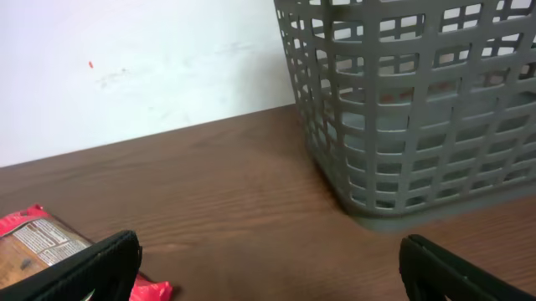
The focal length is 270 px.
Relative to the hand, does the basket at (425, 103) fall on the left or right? right
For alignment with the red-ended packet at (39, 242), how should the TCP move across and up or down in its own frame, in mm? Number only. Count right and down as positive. (-256, 153)
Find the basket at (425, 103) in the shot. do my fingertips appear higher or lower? Lower.
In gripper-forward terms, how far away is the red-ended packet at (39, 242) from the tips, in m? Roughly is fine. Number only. 0.15
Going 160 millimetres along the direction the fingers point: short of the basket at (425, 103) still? Nope.
